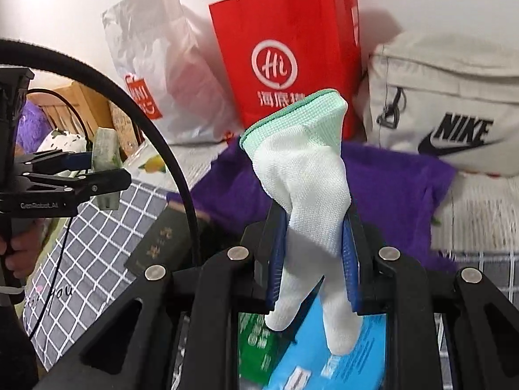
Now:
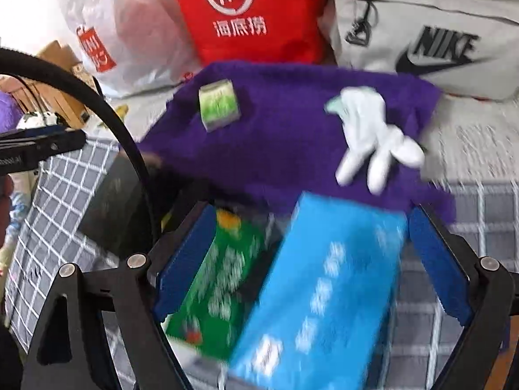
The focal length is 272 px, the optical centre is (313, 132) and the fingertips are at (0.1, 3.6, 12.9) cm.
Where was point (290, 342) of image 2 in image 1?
[317, 373]
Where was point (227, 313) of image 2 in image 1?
[263, 344]
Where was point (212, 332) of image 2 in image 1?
[250, 357]
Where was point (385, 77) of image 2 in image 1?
[409, 157]
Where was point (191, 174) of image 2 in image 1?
[237, 232]
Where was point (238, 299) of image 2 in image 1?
[278, 335]
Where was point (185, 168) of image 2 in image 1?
[229, 224]
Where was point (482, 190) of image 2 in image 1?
[482, 259]
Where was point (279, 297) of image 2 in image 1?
[311, 338]
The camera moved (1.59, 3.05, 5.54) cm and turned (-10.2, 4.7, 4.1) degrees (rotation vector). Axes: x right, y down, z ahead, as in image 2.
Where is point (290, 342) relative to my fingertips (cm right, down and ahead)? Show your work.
Same point in image 1: (317, 373)
Lens distortion: too large to triangulate
Depth ≈ 13.5 cm
Right of the camera ≈ -1.5 cm
Down from the camera ≈ 13.4 cm
From the fingertips = (right, down, depth) − fingertips = (-1.5, 13.4, 13.5) − (0.1, 3.6, 12.9) = (-1.6, 9.8, 0.6) cm
Between the fingers? no
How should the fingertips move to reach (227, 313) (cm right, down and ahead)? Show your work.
Same point in image 1: (263, 344)
Lens distortion: too large to triangulate
Depth ≈ 16.3 cm
Right of the camera ≈ -6.4 cm
Down from the camera ≈ 13.5 cm
From the fingertips = (right, down, depth) − fingertips = (-6.4, 13.5, 16.3) − (0.1, 3.6, 12.9) = (-6.5, 9.9, 3.4) cm
Between the fingers? no
